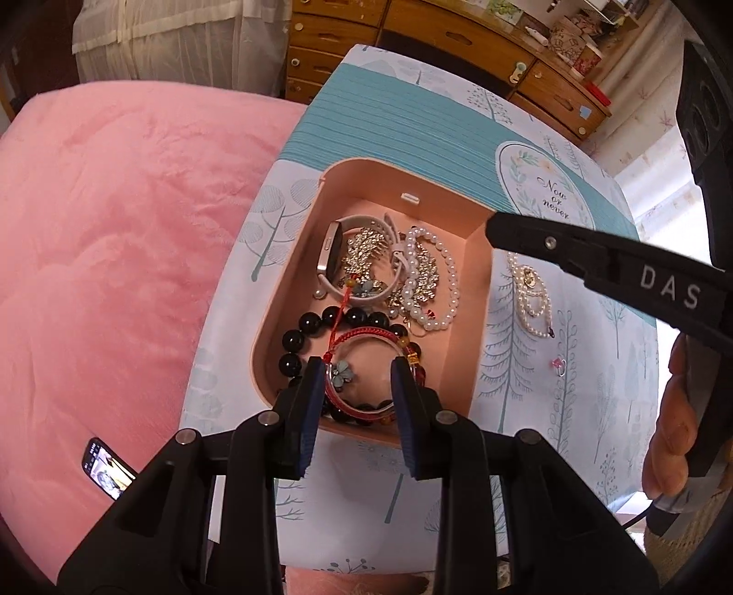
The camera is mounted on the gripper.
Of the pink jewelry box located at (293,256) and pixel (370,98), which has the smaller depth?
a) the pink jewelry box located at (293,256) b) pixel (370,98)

a)

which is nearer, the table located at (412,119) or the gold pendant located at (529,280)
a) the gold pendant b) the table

a)

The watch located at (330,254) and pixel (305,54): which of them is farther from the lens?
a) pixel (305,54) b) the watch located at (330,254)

a)

